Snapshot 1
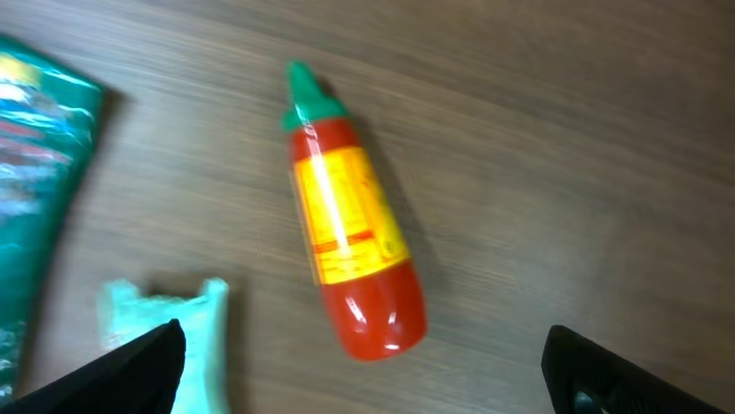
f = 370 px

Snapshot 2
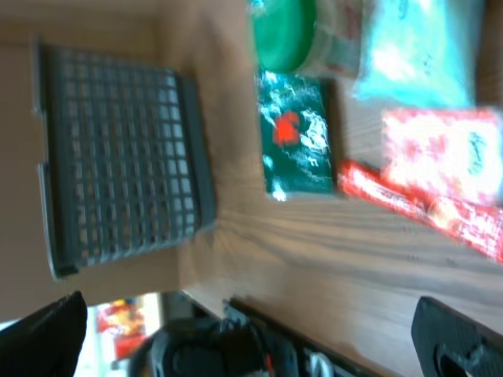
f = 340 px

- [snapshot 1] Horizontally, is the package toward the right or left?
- left
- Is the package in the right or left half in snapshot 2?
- right
